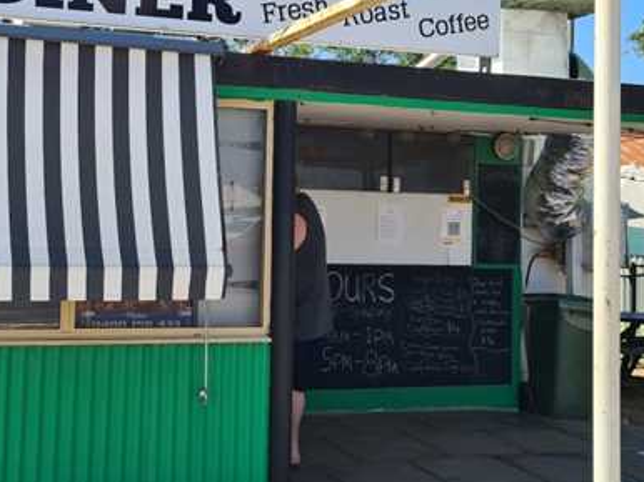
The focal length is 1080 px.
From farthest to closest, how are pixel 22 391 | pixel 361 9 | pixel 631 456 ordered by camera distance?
1. pixel 631 456
2. pixel 22 391
3. pixel 361 9

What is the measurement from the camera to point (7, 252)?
500 cm

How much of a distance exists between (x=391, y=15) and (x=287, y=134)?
209 centimetres

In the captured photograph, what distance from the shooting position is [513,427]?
31.1ft

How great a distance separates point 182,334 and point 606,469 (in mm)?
2839

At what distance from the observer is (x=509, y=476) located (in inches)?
307

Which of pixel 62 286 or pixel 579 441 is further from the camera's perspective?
pixel 579 441

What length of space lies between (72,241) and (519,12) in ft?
27.6

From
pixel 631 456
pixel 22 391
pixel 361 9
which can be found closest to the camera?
pixel 361 9

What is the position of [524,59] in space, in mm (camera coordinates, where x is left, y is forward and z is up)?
(-2289, 12599, 2081)

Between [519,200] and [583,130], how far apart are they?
1353 millimetres

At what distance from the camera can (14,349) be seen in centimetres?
545

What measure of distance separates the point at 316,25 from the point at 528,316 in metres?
5.83

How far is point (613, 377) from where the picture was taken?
3.51 meters

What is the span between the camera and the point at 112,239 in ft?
17.4

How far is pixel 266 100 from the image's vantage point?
608 centimetres

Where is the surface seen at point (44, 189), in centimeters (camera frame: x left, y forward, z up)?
(138, 528, 26)

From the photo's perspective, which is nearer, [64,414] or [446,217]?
[64,414]

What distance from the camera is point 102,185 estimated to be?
5422 mm

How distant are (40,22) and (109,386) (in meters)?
2.34

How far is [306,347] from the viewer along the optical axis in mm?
9372

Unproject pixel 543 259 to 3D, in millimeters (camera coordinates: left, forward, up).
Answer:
(-2067, 10588, -162)
